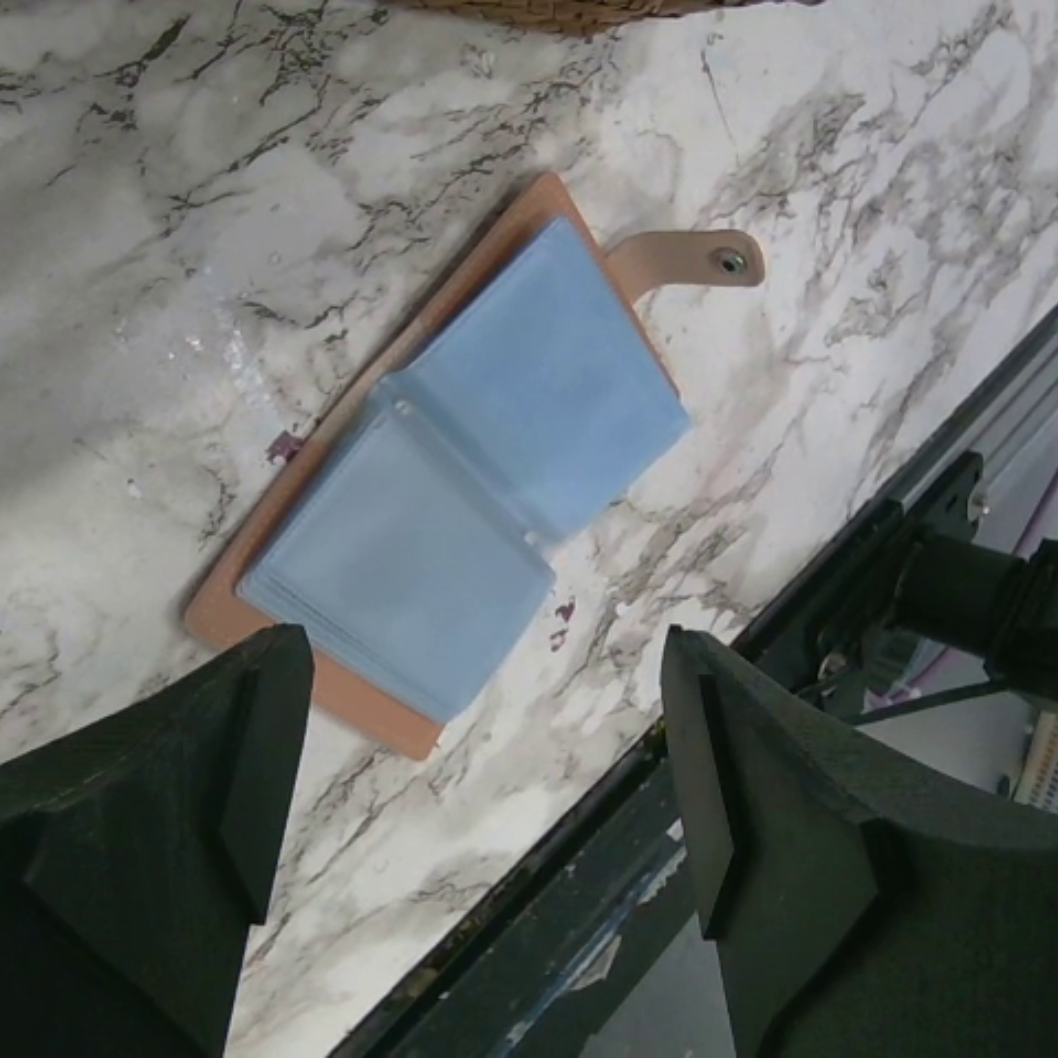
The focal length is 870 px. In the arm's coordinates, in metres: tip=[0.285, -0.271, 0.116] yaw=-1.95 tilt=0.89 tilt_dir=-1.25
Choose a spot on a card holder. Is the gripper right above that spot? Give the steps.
Card holder: pixel (450, 463)
Spot straight below the gripper: (222, 515)
Offset right in the picture ≈ 0.064 m
Offset up in the picture ≈ 0.004 m
Picture right, in the arm's axes = (cos(yaw), sin(yaw)) = (cos(-1.95), sin(-1.95)) = (-0.370, -0.929)
Picture up, in the arm's axes = (-sin(yaw), cos(yaw)) = (0.929, -0.370)
Move = offset right × picture right + offset up × picture up = 0.064 × (-0.370, -0.929) + 0.004 × (0.929, -0.370) = (-0.020, -0.061) m
Goal = tip + move = (0.285, -0.271) + (-0.020, -0.061) = (0.265, -0.332) m
Distance to move = √((-0.020)² + (-0.061)²) = 0.064 m
Lined up (within 0.02 m)? 0.064 ≥ 0.02, so no
